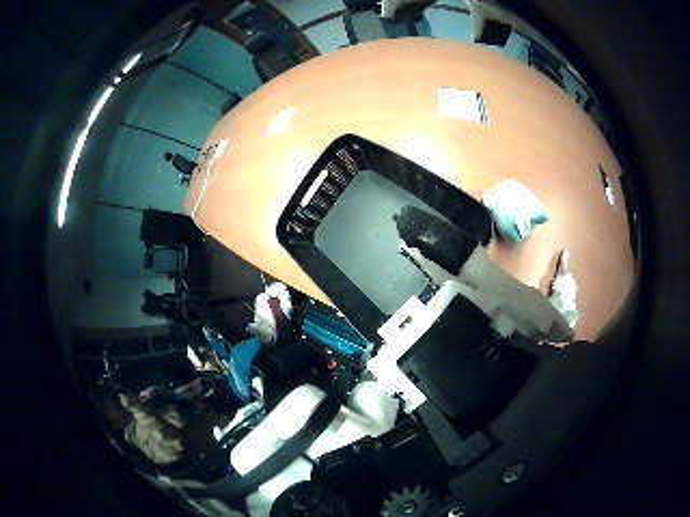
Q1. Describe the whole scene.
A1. A fisheye view shows a wooden-coloured table with a black bin on it, and parts of a robot gripper reaching over the bin. A pale blue item and some white, paper-like items lie on the table around it. The room beyond is dim, with a bright strip light and a clutter of things off to one side.

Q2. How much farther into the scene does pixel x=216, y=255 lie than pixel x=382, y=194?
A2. 2.259m

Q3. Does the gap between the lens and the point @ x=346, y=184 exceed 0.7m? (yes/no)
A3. no

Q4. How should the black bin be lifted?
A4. Grip its rim firmly and keep it level.

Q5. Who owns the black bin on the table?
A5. Can't tell from the photo.

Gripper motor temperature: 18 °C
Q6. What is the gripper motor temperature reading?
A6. 18 °C

